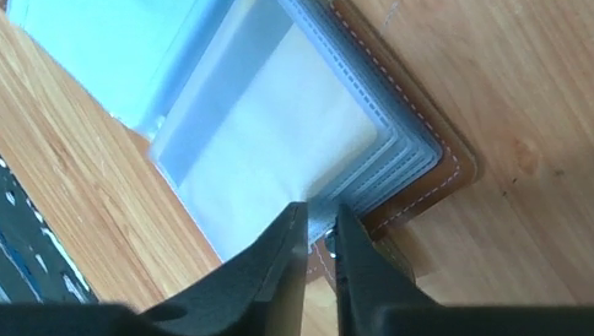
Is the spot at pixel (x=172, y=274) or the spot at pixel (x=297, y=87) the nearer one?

The spot at pixel (x=297, y=87)

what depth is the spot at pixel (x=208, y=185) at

17.8cm

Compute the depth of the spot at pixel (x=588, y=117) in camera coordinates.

11.0cm

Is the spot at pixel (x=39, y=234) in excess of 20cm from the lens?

Yep

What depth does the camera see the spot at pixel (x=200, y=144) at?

17.4cm

